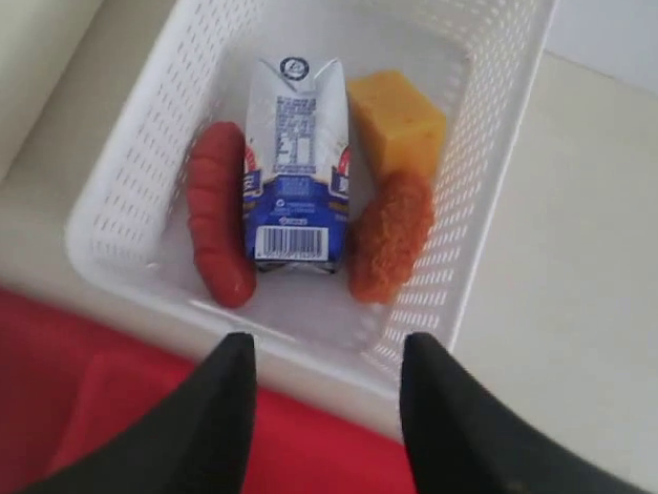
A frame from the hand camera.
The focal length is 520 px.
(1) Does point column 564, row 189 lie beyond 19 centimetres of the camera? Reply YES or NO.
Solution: YES
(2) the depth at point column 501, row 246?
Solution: Around 29.1 centimetres
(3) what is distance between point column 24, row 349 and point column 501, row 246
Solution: Around 25.1 centimetres
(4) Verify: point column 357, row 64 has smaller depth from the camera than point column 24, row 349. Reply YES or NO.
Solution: NO
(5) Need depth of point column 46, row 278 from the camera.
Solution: Around 26.7 centimetres
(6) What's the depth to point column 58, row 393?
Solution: Around 25.2 centimetres
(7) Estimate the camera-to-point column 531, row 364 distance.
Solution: Around 28.1 centimetres
